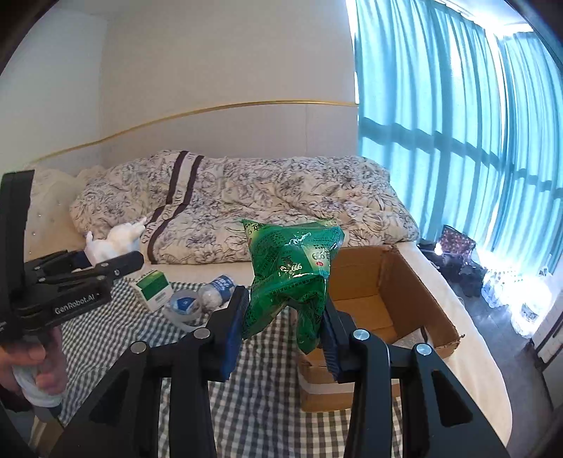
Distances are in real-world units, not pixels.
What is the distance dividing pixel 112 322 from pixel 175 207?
583 mm

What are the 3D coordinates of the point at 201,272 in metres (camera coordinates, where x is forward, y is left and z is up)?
(0.636, 0.246, -0.112)

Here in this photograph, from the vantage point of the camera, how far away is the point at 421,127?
1139 millimetres

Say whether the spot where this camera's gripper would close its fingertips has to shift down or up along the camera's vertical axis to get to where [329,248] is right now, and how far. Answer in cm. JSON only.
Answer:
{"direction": "up", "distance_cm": 3.1}

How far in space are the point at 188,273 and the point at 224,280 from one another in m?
0.199

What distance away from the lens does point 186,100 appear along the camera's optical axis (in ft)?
3.703

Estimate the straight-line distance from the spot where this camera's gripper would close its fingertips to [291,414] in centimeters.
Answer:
27.9

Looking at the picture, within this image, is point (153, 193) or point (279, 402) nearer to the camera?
point (279, 402)

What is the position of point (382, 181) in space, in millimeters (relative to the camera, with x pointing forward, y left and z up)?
(817, -421, 231)

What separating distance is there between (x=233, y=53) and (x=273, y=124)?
22.72 inches

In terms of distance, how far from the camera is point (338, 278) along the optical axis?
1.494ft

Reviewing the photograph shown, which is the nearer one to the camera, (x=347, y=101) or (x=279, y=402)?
(x=279, y=402)

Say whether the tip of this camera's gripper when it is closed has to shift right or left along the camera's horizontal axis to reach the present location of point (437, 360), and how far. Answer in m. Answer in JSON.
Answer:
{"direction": "right", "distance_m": 0.053}

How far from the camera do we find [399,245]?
0.677 meters

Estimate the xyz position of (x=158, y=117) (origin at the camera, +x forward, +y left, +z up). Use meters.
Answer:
(1.171, 0.860, 0.835)

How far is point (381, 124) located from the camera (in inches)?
46.56

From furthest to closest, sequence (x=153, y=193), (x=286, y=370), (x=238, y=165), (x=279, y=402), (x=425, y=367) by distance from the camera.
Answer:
(x=238, y=165) → (x=153, y=193) → (x=286, y=370) → (x=279, y=402) → (x=425, y=367)

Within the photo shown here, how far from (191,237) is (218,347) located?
70.0 centimetres

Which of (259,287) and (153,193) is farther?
(153,193)

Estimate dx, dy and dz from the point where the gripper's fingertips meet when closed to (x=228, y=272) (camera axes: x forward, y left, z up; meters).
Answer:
(0.507, 0.158, -0.070)

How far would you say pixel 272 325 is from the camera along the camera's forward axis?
0.436 meters

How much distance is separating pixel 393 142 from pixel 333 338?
5.025 ft

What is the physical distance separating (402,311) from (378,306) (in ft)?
0.282

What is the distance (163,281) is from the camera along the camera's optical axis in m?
0.500

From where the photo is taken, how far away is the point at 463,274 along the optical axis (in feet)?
4.003

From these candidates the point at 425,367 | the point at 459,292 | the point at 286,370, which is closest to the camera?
the point at 425,367

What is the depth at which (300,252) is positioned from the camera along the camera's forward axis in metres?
0.089
